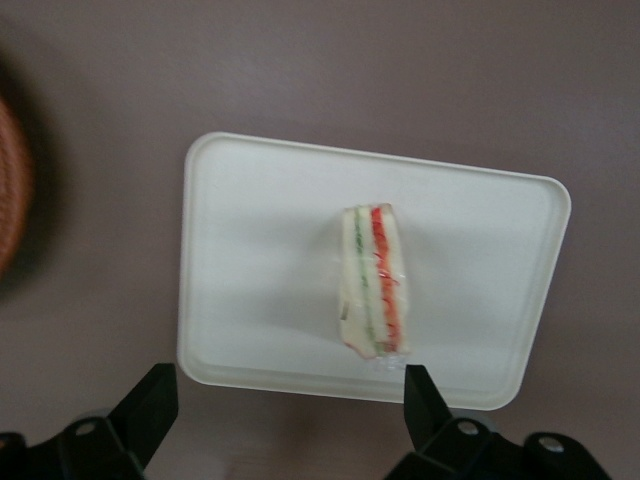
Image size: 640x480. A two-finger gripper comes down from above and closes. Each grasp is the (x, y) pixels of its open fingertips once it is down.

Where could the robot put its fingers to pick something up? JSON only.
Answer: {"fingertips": [[339, 325], [417, 319]]}

